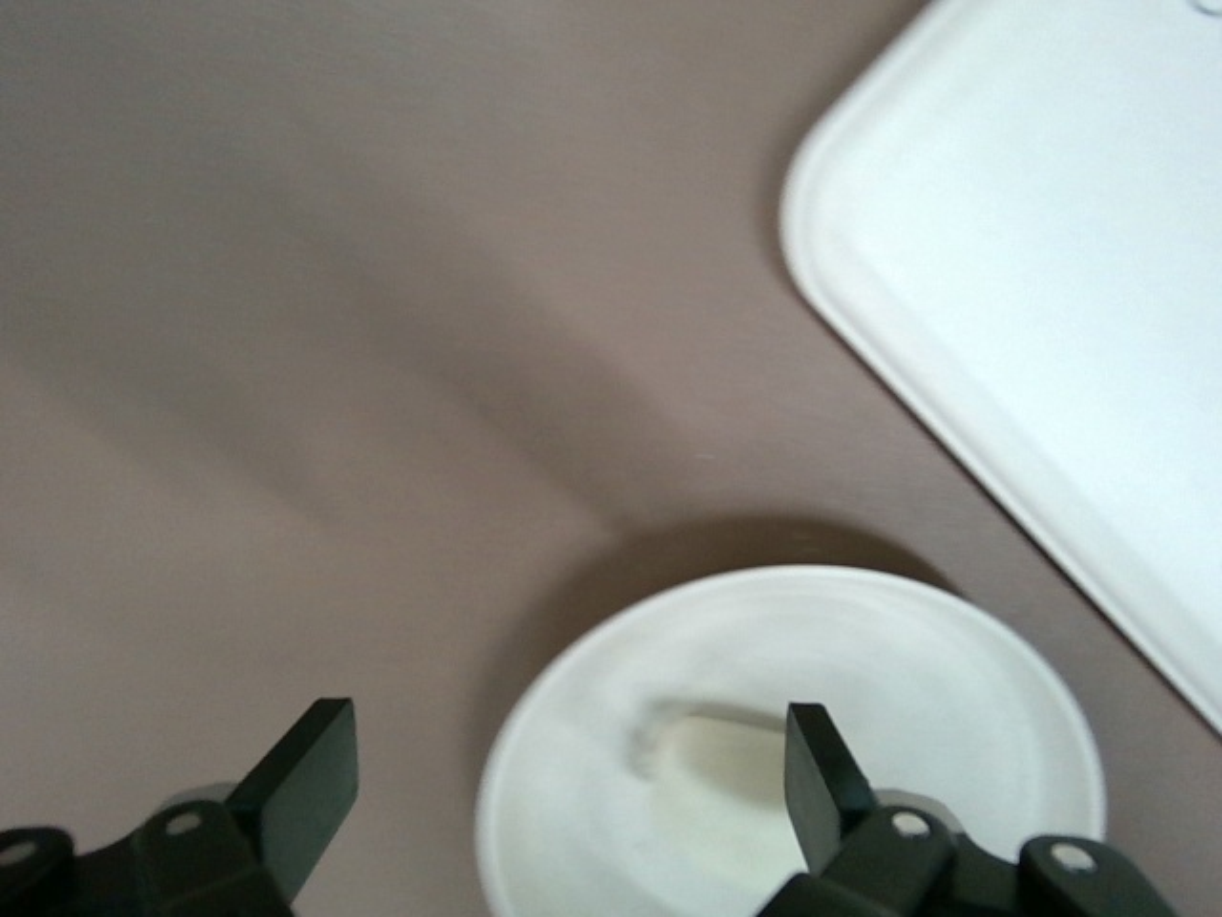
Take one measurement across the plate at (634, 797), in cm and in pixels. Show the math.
Actual size ~ 18.4 cm
Edge pixels: (477, 802), (1054, 674)
Size in pixels = sqrt((1054 - 477)**2 + (802 - 674)**2) = 591 px
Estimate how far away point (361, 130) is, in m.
0.21
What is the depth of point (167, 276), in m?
0.22
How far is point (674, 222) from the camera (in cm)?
21.1
